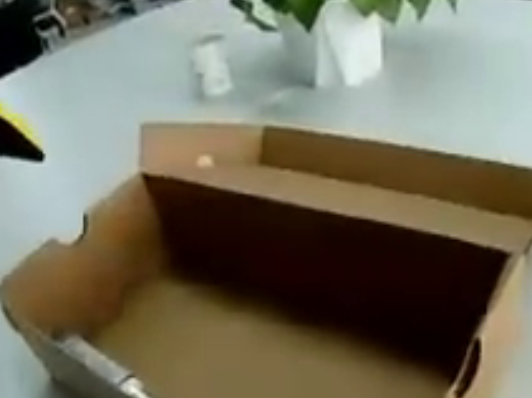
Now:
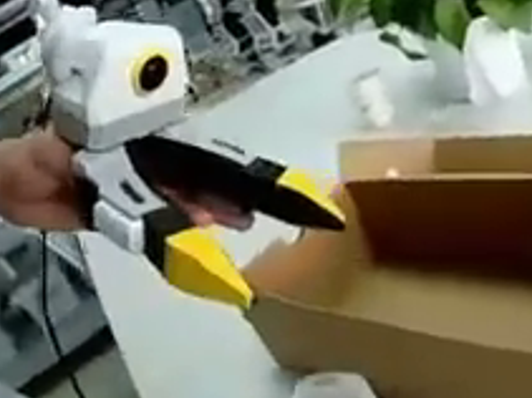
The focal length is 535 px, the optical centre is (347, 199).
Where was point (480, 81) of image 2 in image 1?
[329, 66]
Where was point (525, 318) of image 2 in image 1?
[328, 378]
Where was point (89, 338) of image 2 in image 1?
out of view
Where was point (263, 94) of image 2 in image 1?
[114, 41]
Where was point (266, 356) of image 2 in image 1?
[40, 369]
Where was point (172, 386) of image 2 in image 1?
out of view
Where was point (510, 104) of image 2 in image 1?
[361, 96]
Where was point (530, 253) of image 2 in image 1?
[344, 297]
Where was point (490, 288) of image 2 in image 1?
[293, 329]
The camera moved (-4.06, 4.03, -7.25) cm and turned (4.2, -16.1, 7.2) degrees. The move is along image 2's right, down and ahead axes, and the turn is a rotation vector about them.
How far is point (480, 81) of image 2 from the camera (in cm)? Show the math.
In image 1: (329, 66)
Lens distortion: too large to triangulate
Depth by eye: about 77.5 cm
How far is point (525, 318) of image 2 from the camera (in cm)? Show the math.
In image 1: (328, 378)
Lens distortion: too large to triangulate
Depth by eye: about 36.8 cm
